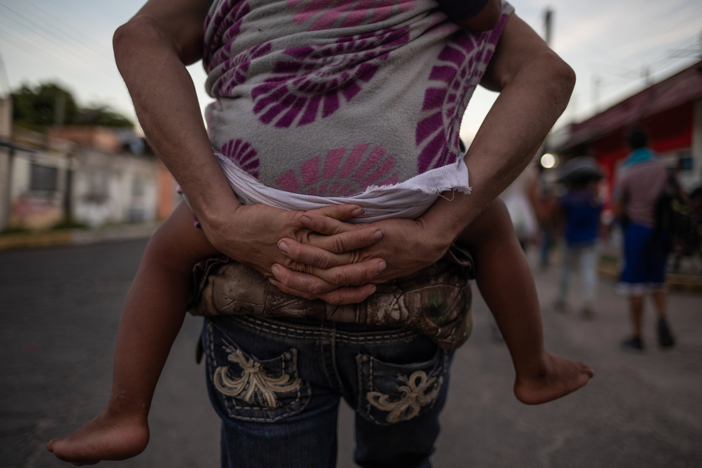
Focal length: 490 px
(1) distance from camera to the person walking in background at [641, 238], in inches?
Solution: 148.6 in.
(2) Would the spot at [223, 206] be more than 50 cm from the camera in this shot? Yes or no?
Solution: Yes.
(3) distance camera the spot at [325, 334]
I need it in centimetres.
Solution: 105.4 cm.
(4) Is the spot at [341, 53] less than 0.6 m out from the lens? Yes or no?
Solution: No.
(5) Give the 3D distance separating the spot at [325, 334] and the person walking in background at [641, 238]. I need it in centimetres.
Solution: 355.6 cm.
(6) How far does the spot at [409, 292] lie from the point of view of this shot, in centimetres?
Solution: 104.2 cm.
